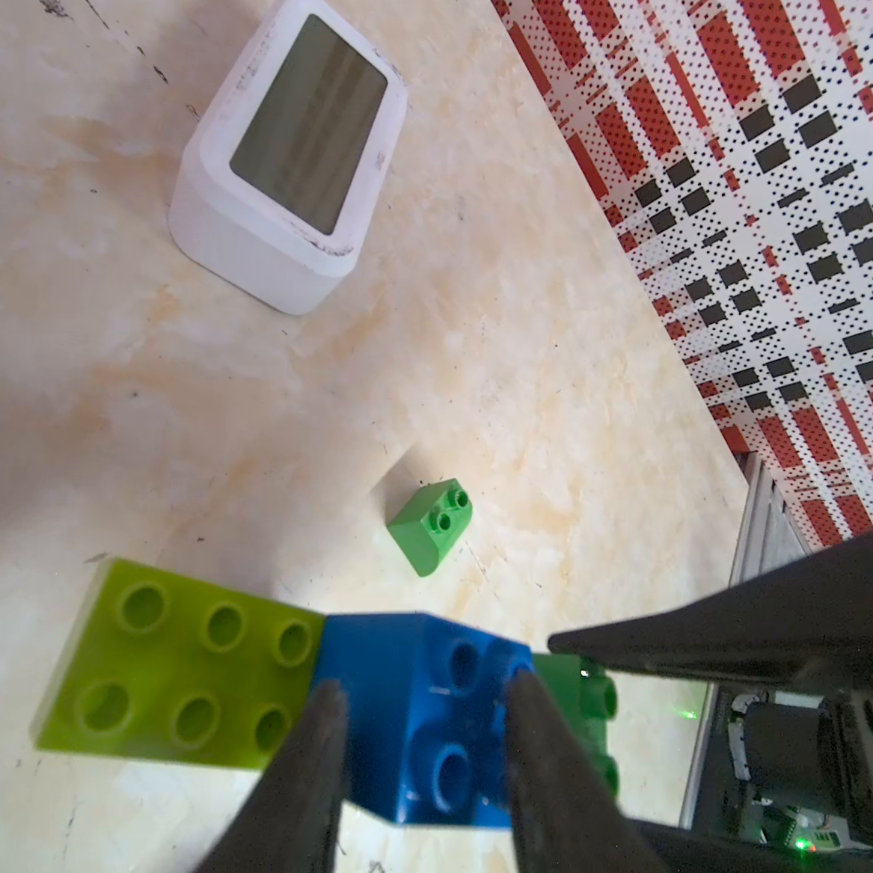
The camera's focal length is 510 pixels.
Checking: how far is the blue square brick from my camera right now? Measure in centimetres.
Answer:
8.9 cm
